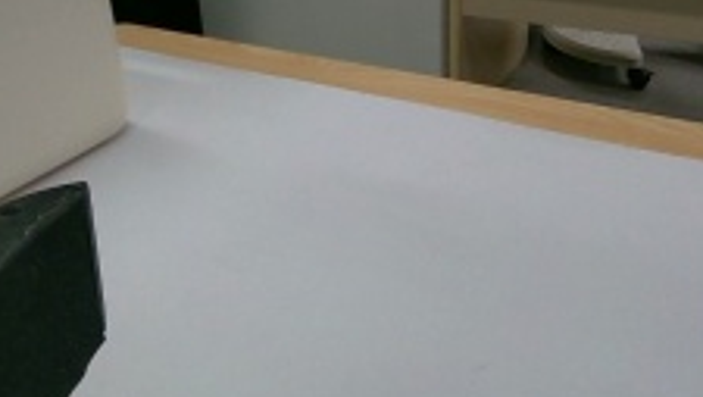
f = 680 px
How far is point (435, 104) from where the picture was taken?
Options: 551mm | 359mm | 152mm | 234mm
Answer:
551mm
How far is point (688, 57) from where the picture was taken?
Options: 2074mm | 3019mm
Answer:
2074mm
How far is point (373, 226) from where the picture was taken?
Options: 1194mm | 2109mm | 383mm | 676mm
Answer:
383mm
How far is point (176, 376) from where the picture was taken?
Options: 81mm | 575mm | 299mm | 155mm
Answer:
299mm
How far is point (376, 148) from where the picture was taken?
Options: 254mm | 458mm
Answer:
458mm
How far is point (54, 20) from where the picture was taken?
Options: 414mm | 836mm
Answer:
414mm
